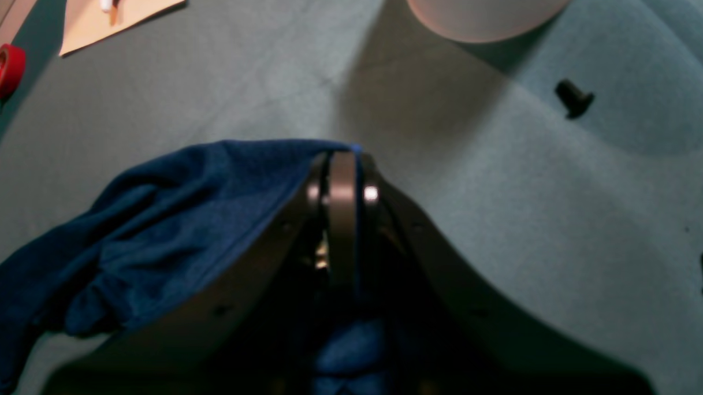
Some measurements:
Does the camera see point (26, 361) from a shorter distance than point (698, 30)?
nope

How far from point (627, 260) is point (26, 361)? Roughly is fine.
roughly 36 cm

What's the range from the camera to point (504, 158)? Roughly is fine.
roughly 14 cm

